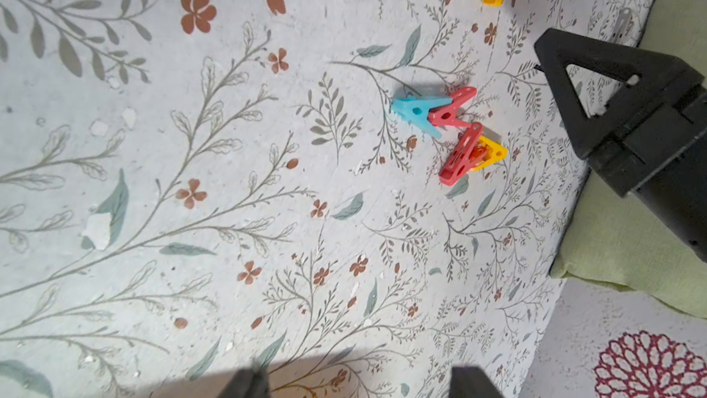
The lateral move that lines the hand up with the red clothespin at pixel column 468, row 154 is 8.2 cm to the right.
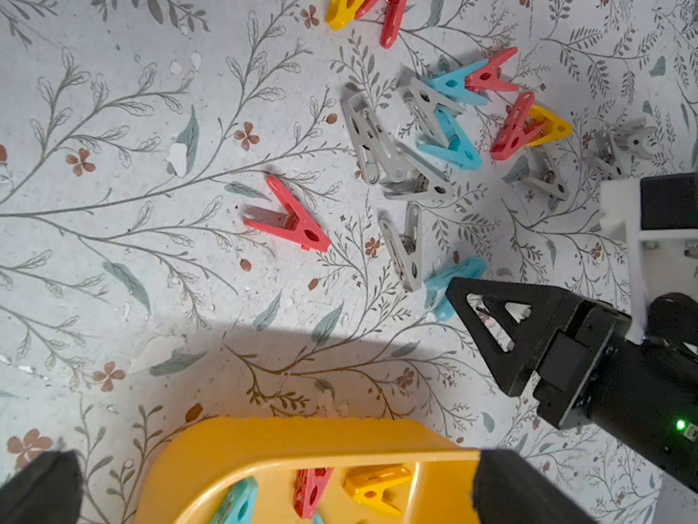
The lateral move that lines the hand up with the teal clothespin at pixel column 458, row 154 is 12.0 cm to the right.
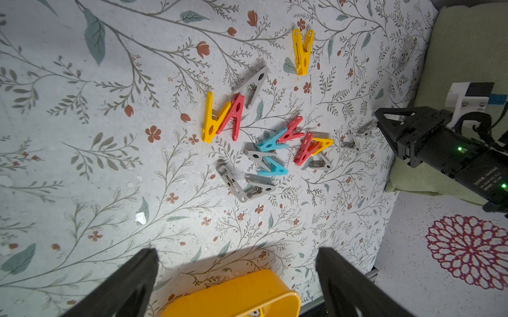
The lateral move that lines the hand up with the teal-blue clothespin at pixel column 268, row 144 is 4.1 cm to the right.
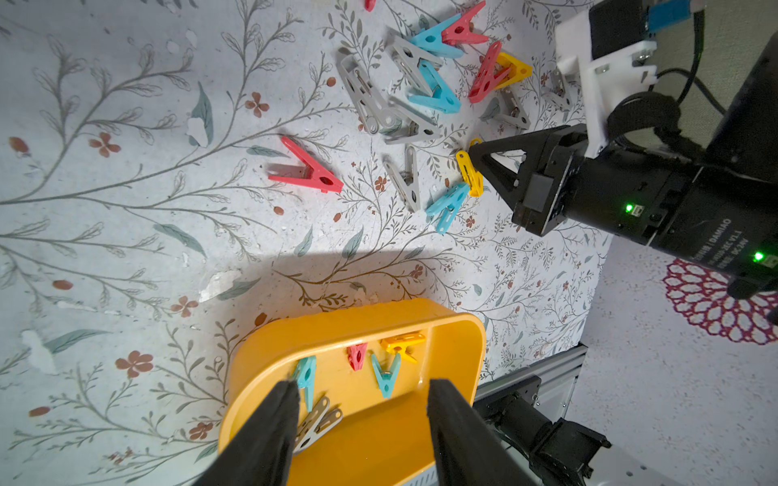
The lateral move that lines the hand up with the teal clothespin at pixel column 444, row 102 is 6.7 cm to the right.
